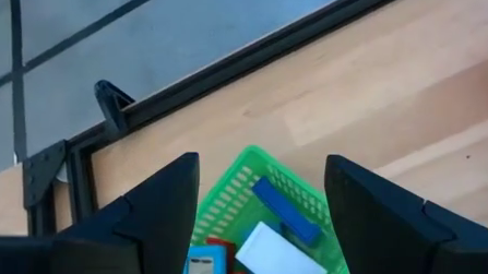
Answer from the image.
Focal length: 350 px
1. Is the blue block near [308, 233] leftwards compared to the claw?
no
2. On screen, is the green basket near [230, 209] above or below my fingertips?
In the picture, the green basket near [230, 209] is below the fingertips.
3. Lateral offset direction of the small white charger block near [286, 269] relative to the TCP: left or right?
Pretty sure it's right.
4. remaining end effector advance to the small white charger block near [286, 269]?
Still 10.9 centimeters.
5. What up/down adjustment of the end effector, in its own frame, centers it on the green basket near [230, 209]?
Go 13.2 centimeters down.
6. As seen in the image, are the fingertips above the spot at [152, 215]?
Yes.
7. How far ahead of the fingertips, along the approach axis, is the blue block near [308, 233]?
About 12.0 centimeters, forward only.
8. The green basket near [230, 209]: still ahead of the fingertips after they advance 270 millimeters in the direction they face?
no
